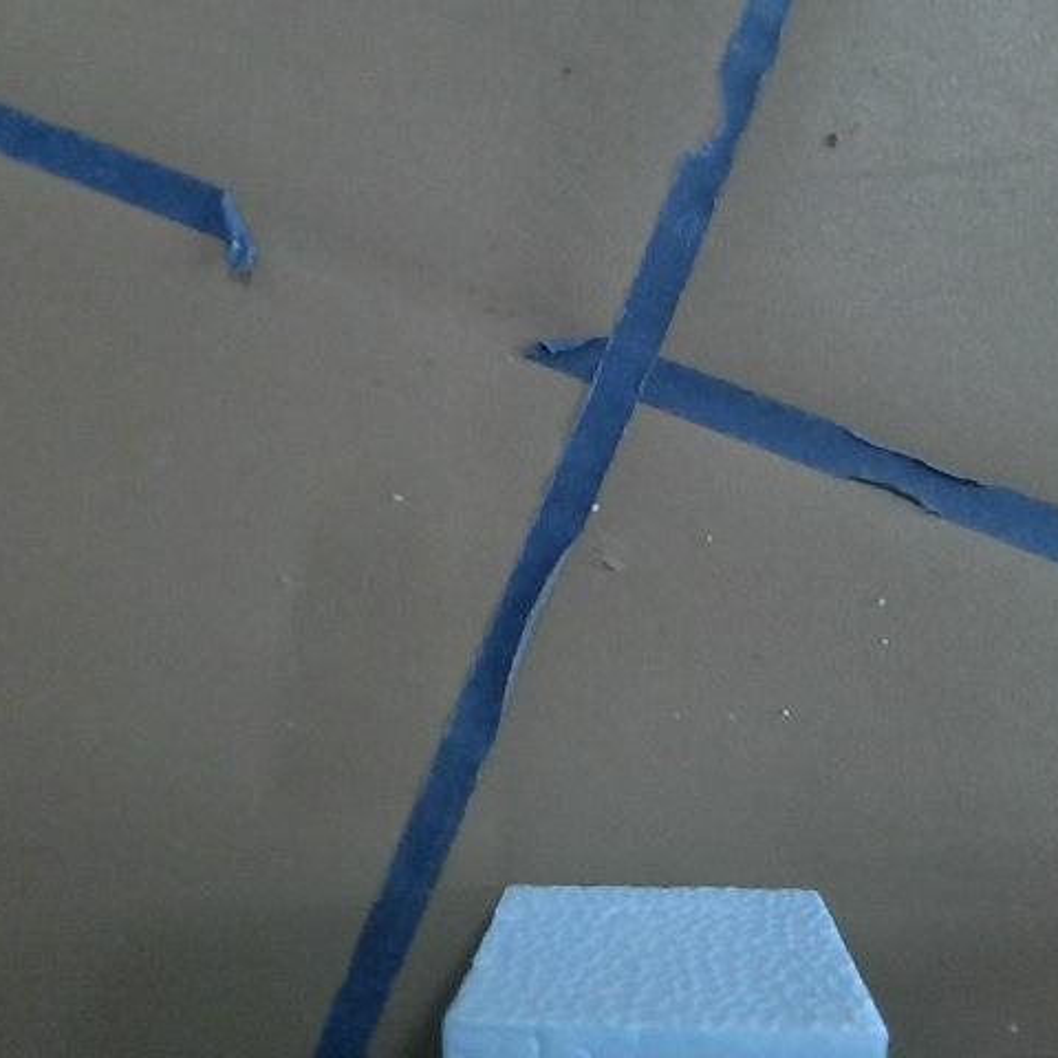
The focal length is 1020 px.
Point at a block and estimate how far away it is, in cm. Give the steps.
Pixel: (600, 970)
Endpoints: (470, 972), (856, 972)
Apparent size = 856 - 470 = 386 px
True size ≈ 5.8 cm
Distance from the camera = focal length × true size / apparent size = 1020 × 5.8 / 386 = 15.3 cm
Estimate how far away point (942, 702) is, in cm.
19.6
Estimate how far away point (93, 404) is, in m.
0.210
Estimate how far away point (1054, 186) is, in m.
0.200
